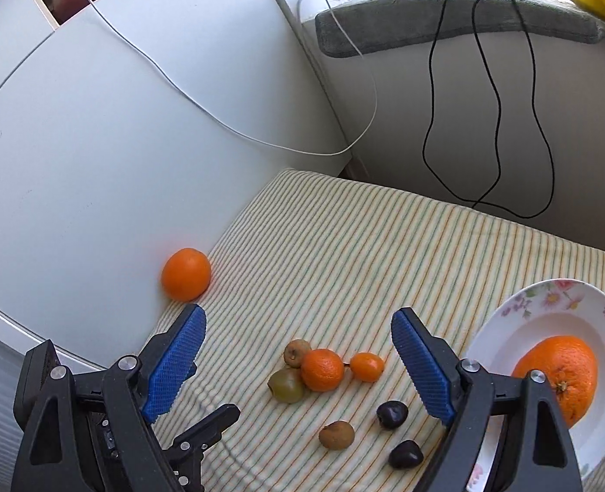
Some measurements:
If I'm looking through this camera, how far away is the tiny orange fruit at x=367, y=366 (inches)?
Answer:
8.0
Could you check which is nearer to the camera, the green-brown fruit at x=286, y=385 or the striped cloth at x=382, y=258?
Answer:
green-brown fruit
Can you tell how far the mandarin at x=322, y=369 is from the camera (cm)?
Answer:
20.6
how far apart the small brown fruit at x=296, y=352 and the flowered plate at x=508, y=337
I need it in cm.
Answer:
18.9
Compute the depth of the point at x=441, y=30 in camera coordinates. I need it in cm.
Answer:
21.2
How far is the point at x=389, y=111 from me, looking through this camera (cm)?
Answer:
37.5
